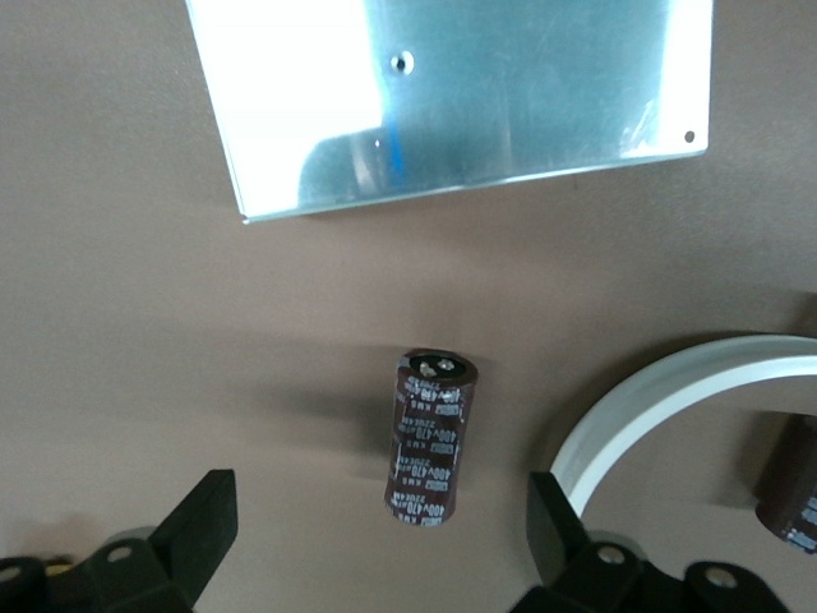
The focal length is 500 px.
Question: does the dark brown electrolytic capacitor seen at (787, 492) fall within 290 mm of gripper tips
A: No
B: Yes
Answer: B

Question: How far does the white curved bracket sit to either side of the jaws?
A: left 108 mm
B: right 108 mm
Answer: B

Question: Along the direction of approach, how far does the white curved bracket lie ahead of the tips? Roughly is fine.
Answer: 17 mm.

